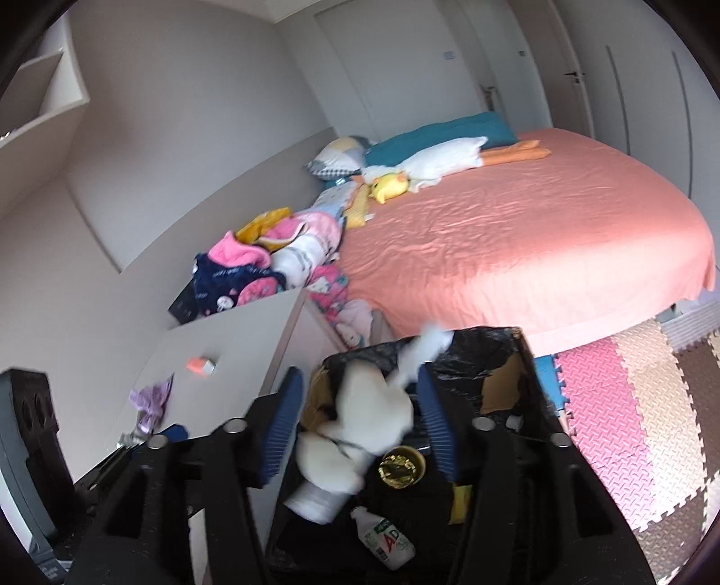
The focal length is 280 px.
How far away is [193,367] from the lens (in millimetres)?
391

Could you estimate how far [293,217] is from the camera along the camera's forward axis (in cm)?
101.2

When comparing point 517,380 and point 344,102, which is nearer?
point 517,380

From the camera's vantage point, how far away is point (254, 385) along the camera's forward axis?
326 mm

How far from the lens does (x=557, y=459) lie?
0.182 ft

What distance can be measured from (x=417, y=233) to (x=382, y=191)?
0.472m

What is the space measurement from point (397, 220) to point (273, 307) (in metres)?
0.861

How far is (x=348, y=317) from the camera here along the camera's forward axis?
0.770m

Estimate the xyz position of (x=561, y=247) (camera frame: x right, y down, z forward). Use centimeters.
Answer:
(58.9, -16.2, 64.3)

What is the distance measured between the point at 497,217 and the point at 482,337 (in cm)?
72.5

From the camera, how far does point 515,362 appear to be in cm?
33.8

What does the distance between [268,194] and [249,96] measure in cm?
68.9

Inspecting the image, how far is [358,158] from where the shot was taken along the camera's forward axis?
5.581ft

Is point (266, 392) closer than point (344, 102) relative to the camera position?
Yes

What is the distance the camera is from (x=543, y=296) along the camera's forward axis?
0.693 m

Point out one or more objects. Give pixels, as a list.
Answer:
- flat handle [374, 414]

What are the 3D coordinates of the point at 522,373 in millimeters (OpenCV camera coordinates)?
(237, 104, 348)

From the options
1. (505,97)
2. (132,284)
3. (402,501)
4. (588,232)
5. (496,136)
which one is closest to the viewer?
(402,501)
